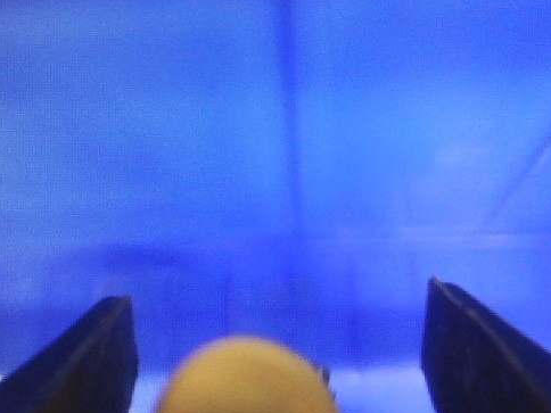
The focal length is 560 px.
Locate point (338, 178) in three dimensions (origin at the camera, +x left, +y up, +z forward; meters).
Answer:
(-0.018, 0.008, 0.160)

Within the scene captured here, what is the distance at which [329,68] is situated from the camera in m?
0.118

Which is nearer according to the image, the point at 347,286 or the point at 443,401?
the point at 443,401

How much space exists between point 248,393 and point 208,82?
0.068 metres

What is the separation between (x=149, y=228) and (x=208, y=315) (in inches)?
1.75

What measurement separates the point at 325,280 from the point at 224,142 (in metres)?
0.090

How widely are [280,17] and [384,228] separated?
0.105 metres

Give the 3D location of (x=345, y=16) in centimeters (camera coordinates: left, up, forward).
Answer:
(-1.3, 3.6, 10.5)

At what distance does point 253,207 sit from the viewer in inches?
6.97

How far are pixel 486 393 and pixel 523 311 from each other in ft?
0.431

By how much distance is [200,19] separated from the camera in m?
0.105

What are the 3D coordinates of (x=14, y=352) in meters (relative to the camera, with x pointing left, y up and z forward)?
(0.098, -0.054, 0.213)

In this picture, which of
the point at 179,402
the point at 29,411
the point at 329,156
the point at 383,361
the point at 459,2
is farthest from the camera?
the point at 383,361

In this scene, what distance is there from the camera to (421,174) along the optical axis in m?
0.160

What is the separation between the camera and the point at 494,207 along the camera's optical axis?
181mm

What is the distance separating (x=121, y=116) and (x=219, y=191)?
0.044 metres

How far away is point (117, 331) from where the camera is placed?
0.104 metres

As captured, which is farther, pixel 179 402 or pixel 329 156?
pixel 329 156

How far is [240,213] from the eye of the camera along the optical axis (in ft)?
0.592

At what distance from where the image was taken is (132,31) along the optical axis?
108mm

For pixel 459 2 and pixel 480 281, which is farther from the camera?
pixel 480 281

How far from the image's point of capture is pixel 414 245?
0.682ft

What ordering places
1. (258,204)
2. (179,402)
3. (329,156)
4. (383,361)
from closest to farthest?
(179,402)
(329,156)
(258,204)
(383,361)
